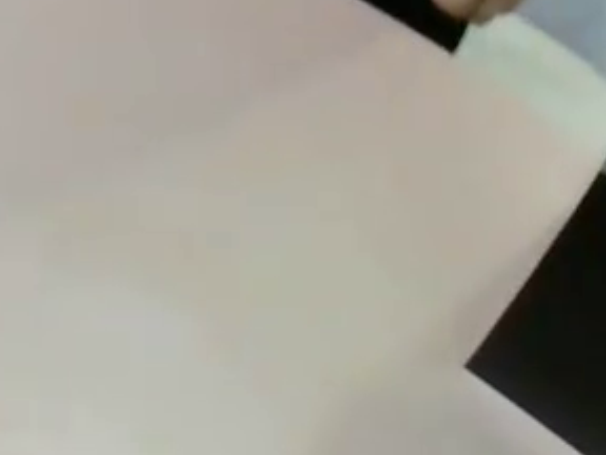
Could you tell me how far apart the point at (226, 97) and the point at (423, 51) really are? Answer: 112 millimetres.
What's the distance to the point at (423, 51) from the camera position? Answer: 408 millimetres.
How far does the camera sit from the point at (9, 434)? Answer: 281 millimetres.
quick q: the point at (133, 116) farther from cam than the point at (482, 51)? Answer: No.
Find which of the point at (447, 441) and the point at (226, 97) lies farther from the camera. Answer: The point at (226, 97).
Along the viewing direction, how far away is the point at (308, 241)? Answer: 339 millimetres.
